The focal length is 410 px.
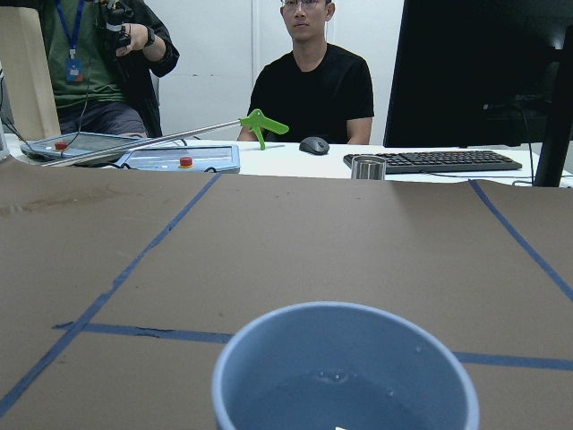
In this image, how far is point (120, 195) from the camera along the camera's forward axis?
58.4cm

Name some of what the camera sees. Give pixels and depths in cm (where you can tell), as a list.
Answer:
- keyboard (429, 160): 108.5 cm
- little clear water (345, 394)

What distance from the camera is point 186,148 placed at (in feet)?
3.745

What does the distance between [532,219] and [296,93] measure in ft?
3.810

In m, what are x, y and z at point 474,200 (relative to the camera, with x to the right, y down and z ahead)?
(0.265, -0.019, 0.586)

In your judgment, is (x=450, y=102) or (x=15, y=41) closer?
(x=450, y=102)

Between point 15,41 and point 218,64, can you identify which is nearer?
point 15,41

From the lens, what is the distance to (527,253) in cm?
43.6

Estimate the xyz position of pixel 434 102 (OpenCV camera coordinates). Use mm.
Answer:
(244, -184, 686)

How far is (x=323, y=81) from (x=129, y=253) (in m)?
1.252

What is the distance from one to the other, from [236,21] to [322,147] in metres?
1.523

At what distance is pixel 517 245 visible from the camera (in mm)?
453

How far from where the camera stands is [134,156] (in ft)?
3.466

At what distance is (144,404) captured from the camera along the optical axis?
0.246m

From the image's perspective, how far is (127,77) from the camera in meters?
1.656

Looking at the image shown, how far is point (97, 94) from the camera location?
1.603 m

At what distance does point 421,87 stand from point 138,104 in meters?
1.336
